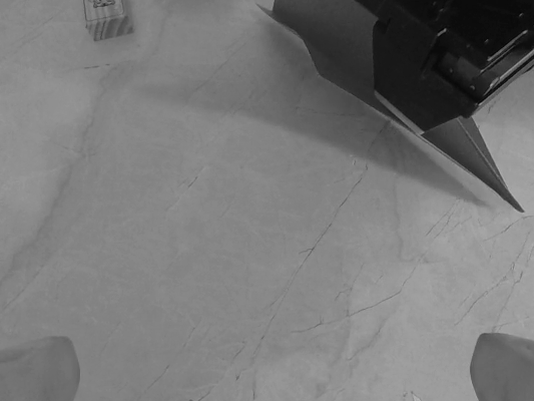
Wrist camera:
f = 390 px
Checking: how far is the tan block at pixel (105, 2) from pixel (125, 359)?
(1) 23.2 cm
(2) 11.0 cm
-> 1
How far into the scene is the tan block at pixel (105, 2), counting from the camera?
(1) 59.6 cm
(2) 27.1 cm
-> 2
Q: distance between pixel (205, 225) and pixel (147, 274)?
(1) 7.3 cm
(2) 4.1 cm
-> 2
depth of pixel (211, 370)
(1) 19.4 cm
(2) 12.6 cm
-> 1
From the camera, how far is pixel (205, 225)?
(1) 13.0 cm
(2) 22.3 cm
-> 2
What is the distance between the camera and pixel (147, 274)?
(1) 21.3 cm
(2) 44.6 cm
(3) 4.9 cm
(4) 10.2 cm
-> 1
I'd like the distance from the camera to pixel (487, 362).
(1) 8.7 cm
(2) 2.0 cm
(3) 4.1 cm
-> 1
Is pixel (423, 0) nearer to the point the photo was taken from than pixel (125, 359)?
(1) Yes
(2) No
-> 1
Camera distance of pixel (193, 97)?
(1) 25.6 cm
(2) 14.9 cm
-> 1
